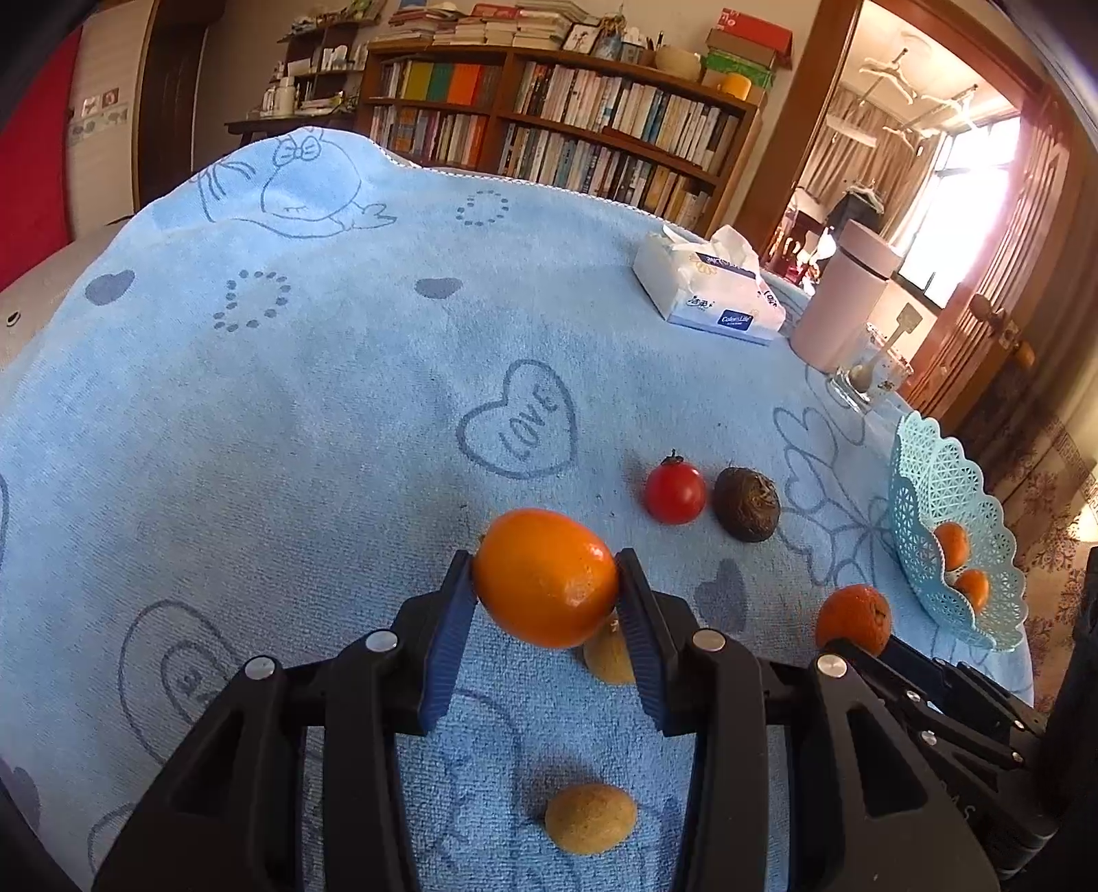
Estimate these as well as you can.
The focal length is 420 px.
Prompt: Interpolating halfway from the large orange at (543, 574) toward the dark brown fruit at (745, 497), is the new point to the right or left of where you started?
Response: Right.

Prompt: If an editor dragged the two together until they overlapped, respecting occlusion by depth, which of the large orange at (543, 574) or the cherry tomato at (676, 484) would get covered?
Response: The cherry tomato.

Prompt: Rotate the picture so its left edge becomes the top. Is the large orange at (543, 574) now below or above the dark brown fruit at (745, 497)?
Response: Above.

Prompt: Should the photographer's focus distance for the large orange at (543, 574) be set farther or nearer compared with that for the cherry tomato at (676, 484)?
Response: Nearer.

